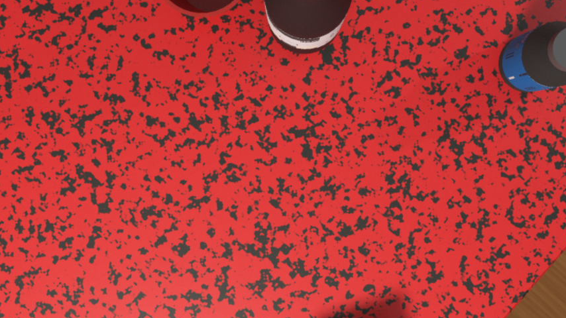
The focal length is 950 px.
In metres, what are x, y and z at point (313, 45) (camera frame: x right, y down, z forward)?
(0.022, -0.084, 0.705)

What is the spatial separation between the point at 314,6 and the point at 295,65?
178mm

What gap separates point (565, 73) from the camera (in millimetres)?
663

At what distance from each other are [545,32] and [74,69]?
1.214 ft

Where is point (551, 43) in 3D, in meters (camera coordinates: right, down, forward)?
(0.183, -0.079, 0.647)

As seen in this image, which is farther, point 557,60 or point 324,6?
point 557,60

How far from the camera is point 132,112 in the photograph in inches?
30.48

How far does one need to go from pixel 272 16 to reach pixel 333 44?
148 millimetres

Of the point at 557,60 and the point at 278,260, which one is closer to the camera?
the point at 557,60

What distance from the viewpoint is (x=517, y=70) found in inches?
28.19

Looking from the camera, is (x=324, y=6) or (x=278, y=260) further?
(x=278, y=260)

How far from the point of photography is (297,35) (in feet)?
2.11

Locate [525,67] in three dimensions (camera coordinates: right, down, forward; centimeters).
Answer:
(17.7, -6.7, 69.0)

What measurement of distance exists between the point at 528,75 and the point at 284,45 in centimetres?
18.9

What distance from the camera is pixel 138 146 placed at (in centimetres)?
77.5

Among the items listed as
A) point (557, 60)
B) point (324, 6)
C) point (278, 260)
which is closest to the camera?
point (324, 6)

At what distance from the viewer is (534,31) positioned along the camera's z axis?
0.68 metres

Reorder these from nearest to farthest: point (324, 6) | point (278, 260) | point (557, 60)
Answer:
point (324, 6) < point (557, 60) < point (278, 260)

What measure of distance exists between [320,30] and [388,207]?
20.0 cm

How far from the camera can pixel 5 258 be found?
2.550ft

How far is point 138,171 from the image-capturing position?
0.78 metres

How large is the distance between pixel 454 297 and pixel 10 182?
374mm

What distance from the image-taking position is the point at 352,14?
77.2cm
